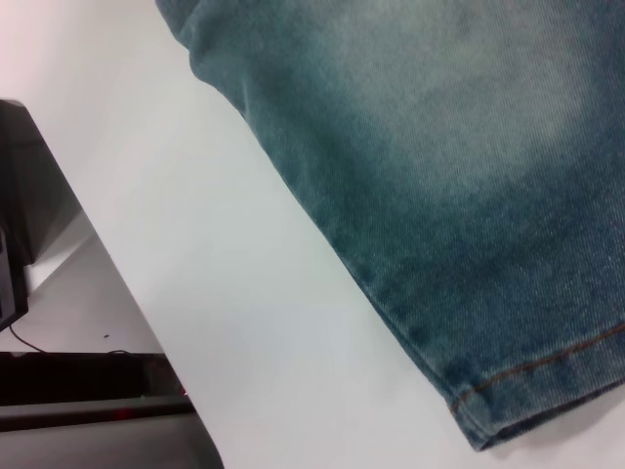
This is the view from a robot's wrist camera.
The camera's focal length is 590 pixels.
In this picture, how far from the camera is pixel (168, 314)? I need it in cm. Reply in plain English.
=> The distance from the camera to pixel (168, 314) is 32.6 cm.
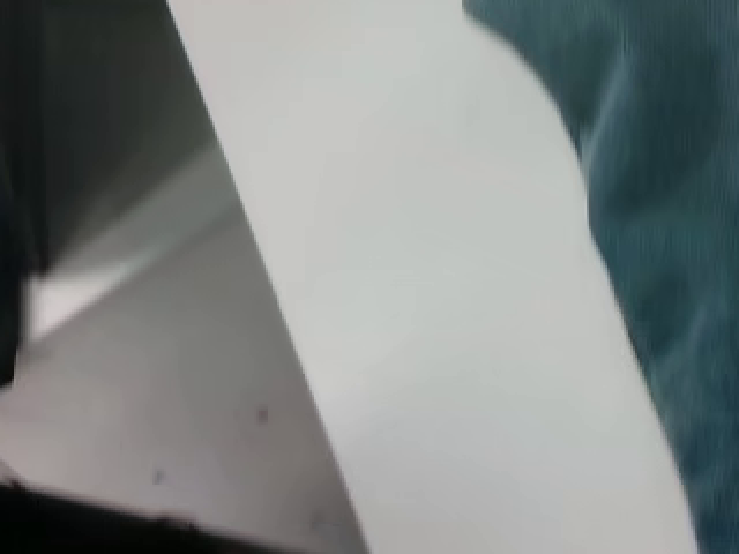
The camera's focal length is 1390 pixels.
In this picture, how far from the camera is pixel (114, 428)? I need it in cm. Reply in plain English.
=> The distance from the camera to pixel (114, 428) is 86.8 cm.
